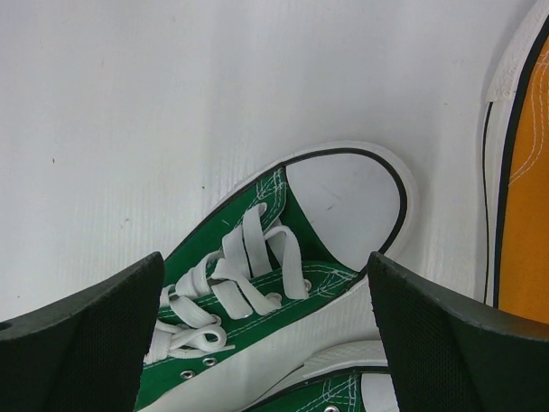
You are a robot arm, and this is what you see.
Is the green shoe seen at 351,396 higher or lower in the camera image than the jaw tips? The green shoe seen at 351,396 is lower in the camera image.
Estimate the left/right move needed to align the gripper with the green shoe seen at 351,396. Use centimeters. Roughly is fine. About 5 cm to the right, I think.
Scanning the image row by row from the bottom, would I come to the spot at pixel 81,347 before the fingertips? Yes.
